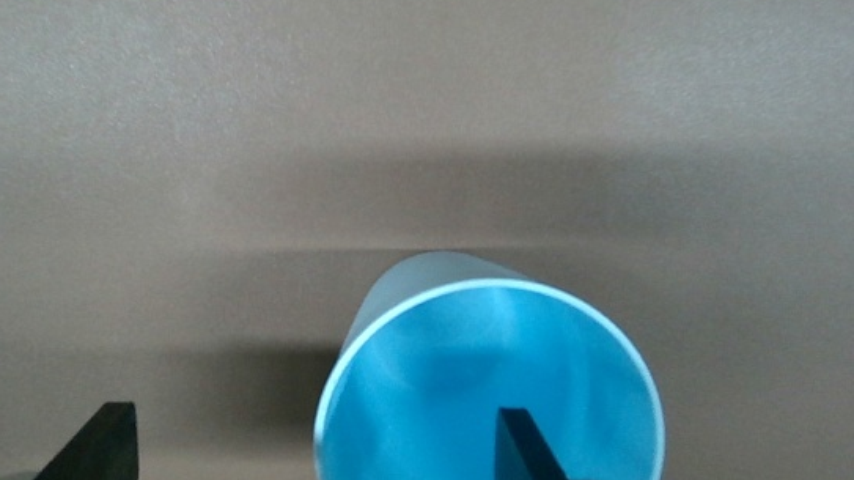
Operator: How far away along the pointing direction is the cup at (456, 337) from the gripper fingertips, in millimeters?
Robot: About 52 millimeters
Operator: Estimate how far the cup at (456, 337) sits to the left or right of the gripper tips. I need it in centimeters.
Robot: 4.6 centimeters right
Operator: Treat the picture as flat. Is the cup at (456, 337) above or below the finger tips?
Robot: Above
